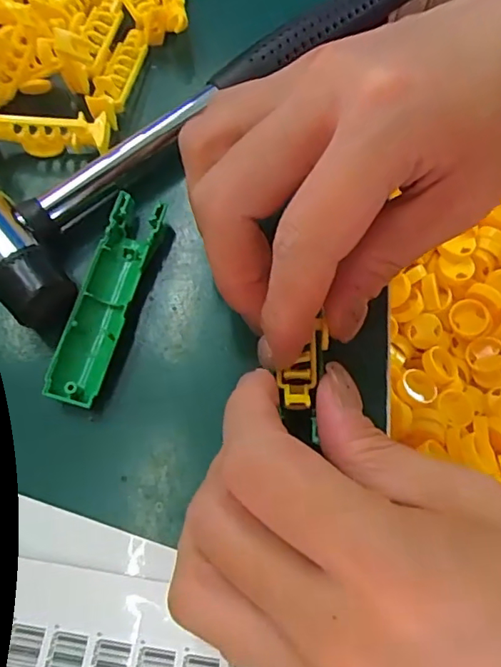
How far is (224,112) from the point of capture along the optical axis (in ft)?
0.512

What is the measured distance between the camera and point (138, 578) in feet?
0.531

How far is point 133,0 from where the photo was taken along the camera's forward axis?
0.734 feet

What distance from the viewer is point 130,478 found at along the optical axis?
0.175 metres

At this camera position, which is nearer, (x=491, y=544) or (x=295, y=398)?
(x=491, y=544)

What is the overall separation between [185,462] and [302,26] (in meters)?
0.173

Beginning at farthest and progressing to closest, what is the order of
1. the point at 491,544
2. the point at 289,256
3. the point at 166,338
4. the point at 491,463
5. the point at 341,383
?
the point at 491,463 → the point at 166,338 → the point at 341,383 → the point at 289,256 → the point at 491,544

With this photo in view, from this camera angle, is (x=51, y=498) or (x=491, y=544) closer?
(x=491, y=544)

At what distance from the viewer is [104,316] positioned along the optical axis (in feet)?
0.620

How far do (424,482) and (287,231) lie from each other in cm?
7.6

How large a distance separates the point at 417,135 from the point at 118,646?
6.37 inches

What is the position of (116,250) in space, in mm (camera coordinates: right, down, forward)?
(-49, -31, 196)

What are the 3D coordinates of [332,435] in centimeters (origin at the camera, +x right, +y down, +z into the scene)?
(2.4, 3.0, 15.8)

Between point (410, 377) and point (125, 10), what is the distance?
0.705 ft

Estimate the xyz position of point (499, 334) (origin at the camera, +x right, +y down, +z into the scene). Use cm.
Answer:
(13.0, 0.1, 27.7)

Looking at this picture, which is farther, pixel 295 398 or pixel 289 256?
pixel 295 398

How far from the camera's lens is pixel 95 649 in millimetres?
155

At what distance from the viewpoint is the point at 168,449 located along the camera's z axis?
0.178m

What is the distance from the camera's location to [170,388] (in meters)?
0.184

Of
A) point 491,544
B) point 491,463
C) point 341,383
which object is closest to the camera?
point 491,544

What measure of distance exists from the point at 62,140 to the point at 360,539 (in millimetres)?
182

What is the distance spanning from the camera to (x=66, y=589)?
0.161m

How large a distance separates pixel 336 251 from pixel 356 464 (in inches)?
2.39
